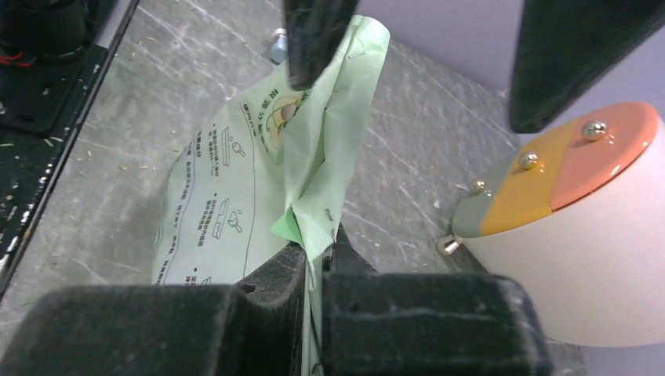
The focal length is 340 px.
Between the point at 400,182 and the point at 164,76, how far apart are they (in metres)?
0.320

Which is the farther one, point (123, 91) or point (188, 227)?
point (123, 91)

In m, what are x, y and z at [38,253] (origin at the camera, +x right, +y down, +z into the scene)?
(-0.228, 0.051, 0.255)

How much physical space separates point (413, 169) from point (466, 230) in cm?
13.7

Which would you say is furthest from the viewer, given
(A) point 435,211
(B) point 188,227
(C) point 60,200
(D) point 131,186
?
(A) point 435,211

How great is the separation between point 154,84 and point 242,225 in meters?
0.272

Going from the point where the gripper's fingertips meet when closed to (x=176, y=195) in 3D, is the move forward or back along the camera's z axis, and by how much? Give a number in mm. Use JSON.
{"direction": "forward", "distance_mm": 66}

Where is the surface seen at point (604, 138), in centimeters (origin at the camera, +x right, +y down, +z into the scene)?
(27.1, -4.9, 34.4)

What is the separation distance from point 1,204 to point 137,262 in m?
0.103

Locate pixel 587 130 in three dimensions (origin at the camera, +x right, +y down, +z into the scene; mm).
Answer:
(262, -59, 355)

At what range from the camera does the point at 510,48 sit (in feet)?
2.216

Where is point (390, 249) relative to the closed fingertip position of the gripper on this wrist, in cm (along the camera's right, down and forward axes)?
(7.1, 6.0, 27.5)

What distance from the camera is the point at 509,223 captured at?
1.128 feet

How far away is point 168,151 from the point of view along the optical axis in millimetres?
336

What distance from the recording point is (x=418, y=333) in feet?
0.102

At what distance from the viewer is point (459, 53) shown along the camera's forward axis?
68.4 cm

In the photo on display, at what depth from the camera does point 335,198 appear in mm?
117

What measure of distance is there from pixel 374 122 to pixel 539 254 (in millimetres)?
278

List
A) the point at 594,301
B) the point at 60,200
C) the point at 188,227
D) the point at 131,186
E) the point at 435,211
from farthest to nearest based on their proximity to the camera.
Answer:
the point at 435,211
the point at 594,301
the point at 131,186
the point at 60,200
the point at 188,227

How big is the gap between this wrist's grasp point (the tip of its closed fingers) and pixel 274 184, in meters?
0.034

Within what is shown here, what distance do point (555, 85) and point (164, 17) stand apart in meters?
0.436

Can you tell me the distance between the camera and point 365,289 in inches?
1.34

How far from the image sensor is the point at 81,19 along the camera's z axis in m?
0.308

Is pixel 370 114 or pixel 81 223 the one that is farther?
pixel 370 114

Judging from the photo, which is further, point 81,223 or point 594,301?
point 594,301

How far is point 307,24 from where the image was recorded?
2.86 inches

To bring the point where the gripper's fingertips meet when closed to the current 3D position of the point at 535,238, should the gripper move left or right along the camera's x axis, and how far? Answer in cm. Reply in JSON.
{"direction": "right", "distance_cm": 19.8}
